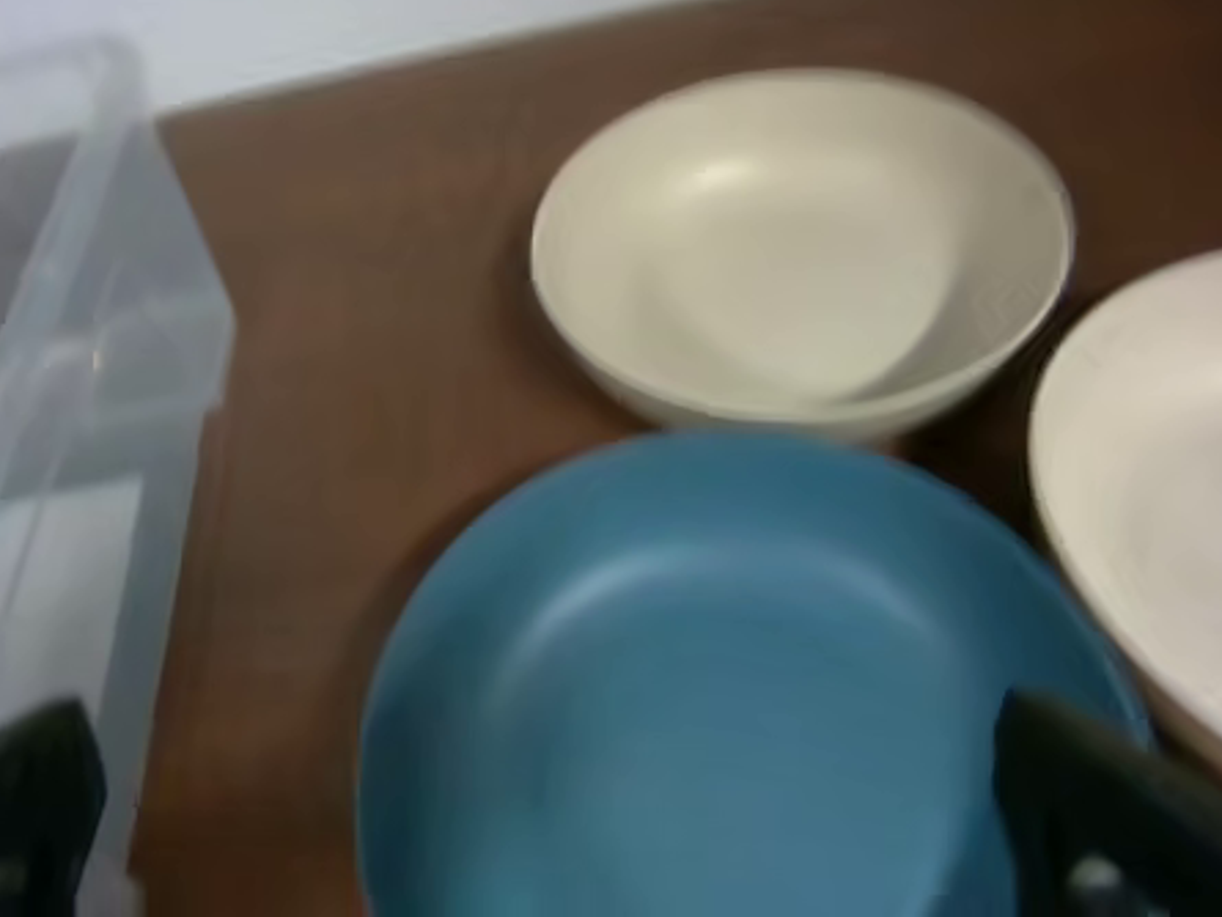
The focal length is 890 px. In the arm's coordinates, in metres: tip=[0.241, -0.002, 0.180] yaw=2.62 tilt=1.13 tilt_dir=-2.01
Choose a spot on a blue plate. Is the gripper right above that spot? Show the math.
Blue plate: pixel (737, 671)
Going straight down, the gripper lands: below the image
Error right in the image ~ 0.036 m
Error up in the image ~ 0.089 m
Image right, in the arm's axes = (cos(yaw), sin(yaw)) = (cos(2.62), sin(2.62)) = (-0.867, 0.498)
Image up, in the arm's axes = (-sin(yaw), cos(yaw)) = (-0.498, -0.867)
Move = error right * image right + error up * image up = 0.036 * (-0.867, 0.498) + 0.089 * (-0.498, -0.867) = (-0.076, -0.059) m
Target = tip + move = (0.241, -0.002) + (-0.076, -0.059) = (0.165, -0.061) m
Distance to move = sqrt((-0.076)**2 + (-0.059)**2) = 0.096 m
Lined up (within 0.02 m)? 0.096 >= 0.02, so no
